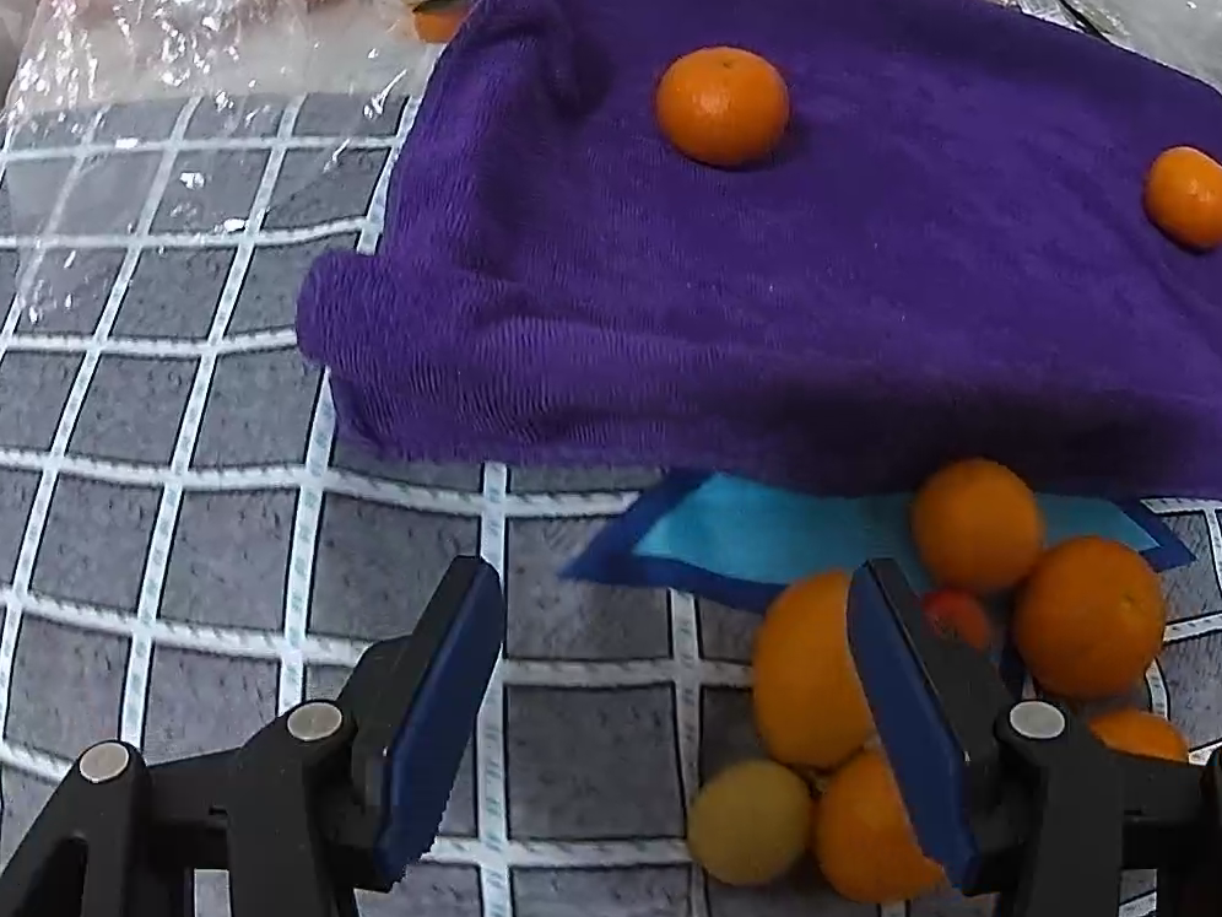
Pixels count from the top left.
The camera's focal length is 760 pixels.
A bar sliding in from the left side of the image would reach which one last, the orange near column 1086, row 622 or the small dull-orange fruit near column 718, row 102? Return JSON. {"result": "the orange"}
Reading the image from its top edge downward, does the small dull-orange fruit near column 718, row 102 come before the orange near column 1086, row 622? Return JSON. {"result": "yes"}
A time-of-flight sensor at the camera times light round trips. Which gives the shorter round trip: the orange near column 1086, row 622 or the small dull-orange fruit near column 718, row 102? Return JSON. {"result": "the orange"}
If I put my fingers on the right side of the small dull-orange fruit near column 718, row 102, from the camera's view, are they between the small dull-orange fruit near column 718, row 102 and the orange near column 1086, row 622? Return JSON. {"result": "yes"}
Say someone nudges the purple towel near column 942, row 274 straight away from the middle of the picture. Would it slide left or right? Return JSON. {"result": "right"}
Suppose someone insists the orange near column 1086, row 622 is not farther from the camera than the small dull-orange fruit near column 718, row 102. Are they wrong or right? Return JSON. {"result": "right"}
